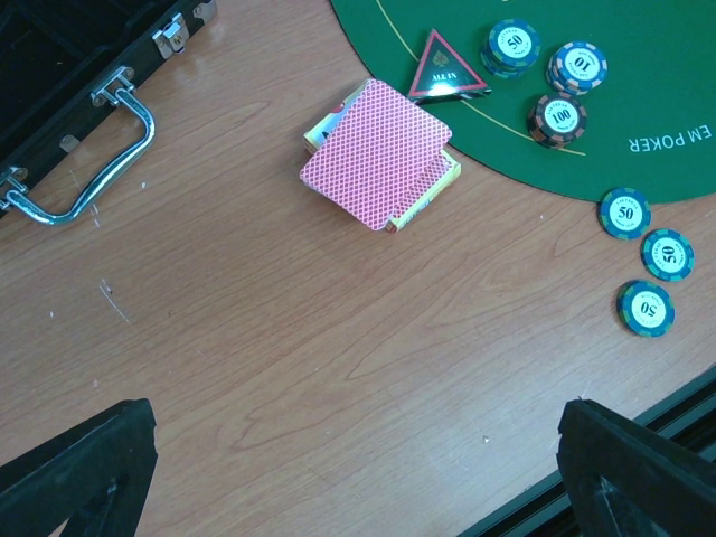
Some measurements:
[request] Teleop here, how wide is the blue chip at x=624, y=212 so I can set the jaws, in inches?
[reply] About 1.6 inches
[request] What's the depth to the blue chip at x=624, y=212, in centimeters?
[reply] About 32.4 centimeters
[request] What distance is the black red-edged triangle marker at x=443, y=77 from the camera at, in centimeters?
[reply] About 32.4 centimeters
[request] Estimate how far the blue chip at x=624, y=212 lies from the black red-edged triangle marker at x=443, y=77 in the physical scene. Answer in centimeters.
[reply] About 16.9 centimeters
